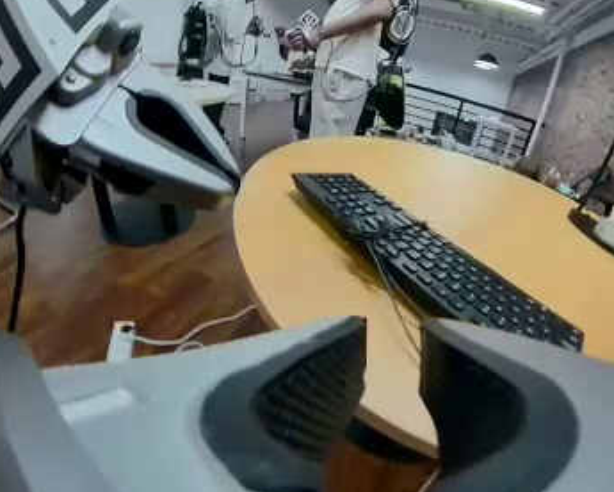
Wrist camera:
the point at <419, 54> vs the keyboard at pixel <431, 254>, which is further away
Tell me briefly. Farther: the point at <419, 54>
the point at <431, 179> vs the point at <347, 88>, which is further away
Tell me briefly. Farther: the point at <347, 88>
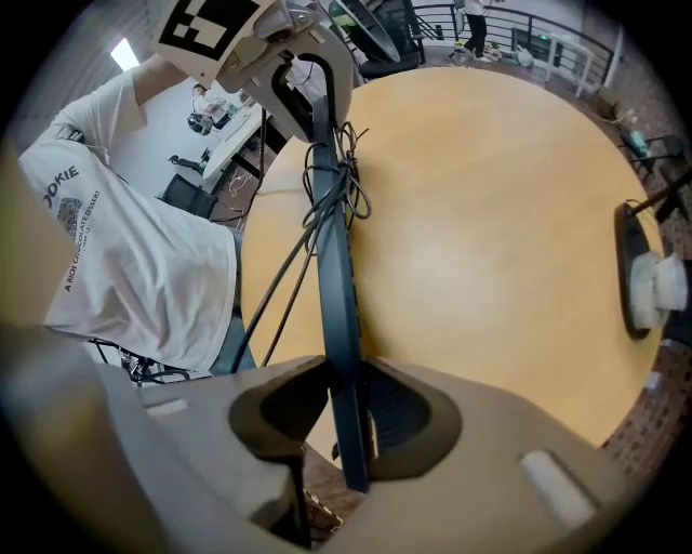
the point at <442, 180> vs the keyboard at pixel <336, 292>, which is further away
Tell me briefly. Farther: the point at <442, 180>
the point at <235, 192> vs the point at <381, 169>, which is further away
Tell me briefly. Farther: the point at <235, 192>
